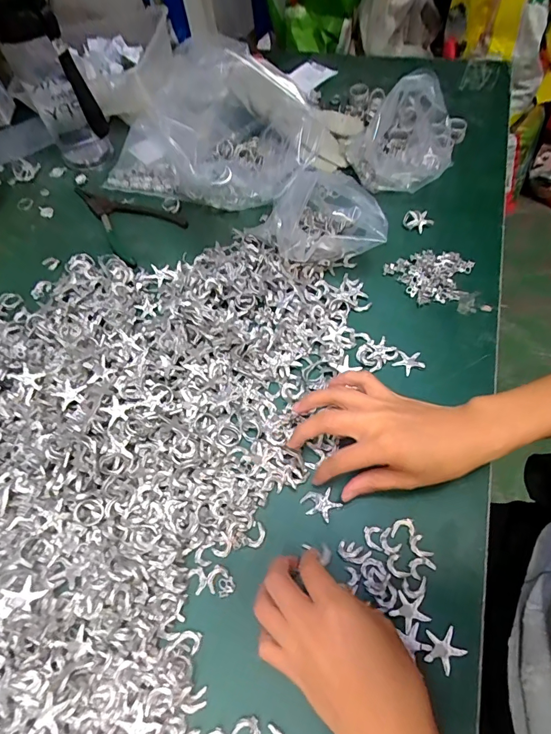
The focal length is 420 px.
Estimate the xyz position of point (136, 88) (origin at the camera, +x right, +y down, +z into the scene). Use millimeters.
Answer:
(-177, -359, 612)

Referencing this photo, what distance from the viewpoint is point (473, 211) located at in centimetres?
50.6

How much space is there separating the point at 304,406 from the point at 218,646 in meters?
0.189

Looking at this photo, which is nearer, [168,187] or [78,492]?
[78,492]

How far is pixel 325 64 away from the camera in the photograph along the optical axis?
2.267 ft

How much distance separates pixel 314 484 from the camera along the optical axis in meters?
0.333

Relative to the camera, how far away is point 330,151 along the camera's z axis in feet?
1.838

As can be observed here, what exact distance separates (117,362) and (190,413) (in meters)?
0.085

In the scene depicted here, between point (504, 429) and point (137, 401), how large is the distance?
0.304 meters

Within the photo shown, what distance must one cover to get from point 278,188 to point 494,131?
346mm

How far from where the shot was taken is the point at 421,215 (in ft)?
1.600

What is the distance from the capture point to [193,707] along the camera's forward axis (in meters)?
0.265

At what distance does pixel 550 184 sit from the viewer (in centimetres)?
148.3

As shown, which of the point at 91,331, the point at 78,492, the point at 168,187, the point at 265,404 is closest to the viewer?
the point at 78,492

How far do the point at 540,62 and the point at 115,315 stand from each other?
5.095 ft

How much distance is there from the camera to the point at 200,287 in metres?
0.434

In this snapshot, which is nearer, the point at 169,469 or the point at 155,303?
the point at 169,469

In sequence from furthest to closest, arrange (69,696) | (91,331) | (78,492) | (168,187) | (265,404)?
(168,187) > (91,331) > (265,404) > (78,492) > (69,696)

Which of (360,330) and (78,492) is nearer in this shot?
(78,492)

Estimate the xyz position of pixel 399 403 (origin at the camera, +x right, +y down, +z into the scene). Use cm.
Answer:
(9.7, 3.0, 31.4)

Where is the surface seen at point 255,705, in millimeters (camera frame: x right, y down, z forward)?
(-14, 231, 262)

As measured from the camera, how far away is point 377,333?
0.412m

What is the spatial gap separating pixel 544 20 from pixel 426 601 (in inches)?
62.06
